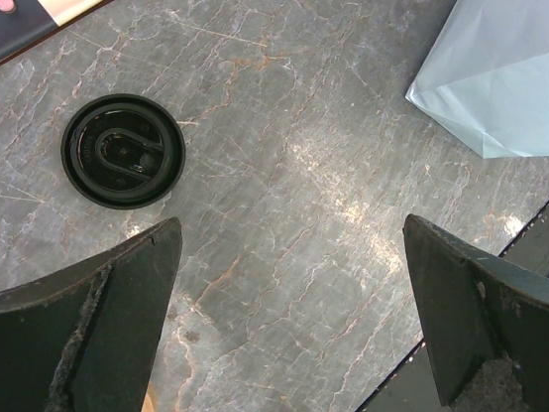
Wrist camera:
How wide is the lid, so I know how far to open the claw?
Answer: 8.8 cm
What's the distance to the lid from the camera position?
Answer: 28.9 cm
